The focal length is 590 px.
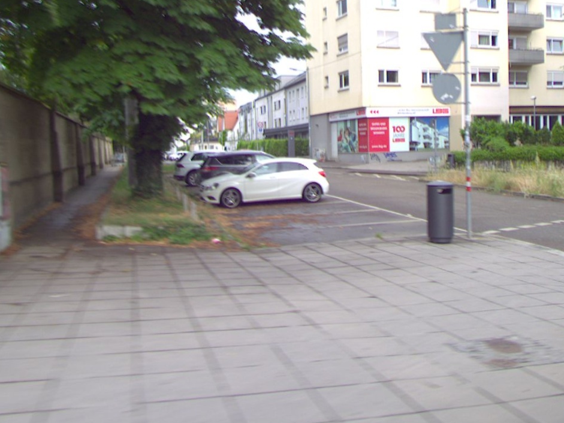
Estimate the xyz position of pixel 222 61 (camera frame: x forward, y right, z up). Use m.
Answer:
(12.62, -1.27, 3.10)

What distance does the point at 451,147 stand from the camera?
4579 centimetres

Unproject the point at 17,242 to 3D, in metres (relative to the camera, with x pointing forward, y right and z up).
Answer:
(11.19, -4.87, -0.53)

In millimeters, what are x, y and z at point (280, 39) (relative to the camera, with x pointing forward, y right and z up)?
(14616, -41, 4128)

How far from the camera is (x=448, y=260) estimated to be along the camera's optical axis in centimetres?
861

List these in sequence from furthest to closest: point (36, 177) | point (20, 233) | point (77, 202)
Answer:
point (77, 202) → point (36, 177) → point (20, 233)

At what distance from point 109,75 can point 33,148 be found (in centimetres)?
492

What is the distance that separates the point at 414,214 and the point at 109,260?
8.85 m

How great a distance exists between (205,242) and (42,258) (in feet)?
9.75

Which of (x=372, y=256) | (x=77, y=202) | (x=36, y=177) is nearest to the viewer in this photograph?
(x=372, y=256)

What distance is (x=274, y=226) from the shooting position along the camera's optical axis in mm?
14056

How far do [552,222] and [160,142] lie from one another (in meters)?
9.99

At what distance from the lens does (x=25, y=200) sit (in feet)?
47.5

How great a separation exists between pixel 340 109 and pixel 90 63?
36.5 m

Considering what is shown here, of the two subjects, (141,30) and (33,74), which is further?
(33,74)

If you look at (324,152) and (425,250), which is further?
(324,152)

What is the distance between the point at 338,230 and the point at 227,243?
2.96m

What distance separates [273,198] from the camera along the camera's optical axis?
19.2 metres

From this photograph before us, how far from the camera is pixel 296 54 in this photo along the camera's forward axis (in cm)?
1510

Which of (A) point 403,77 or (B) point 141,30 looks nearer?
(B) point 141,30

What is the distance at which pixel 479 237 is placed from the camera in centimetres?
1116

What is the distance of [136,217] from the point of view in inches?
493

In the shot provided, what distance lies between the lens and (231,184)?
61.7 feet
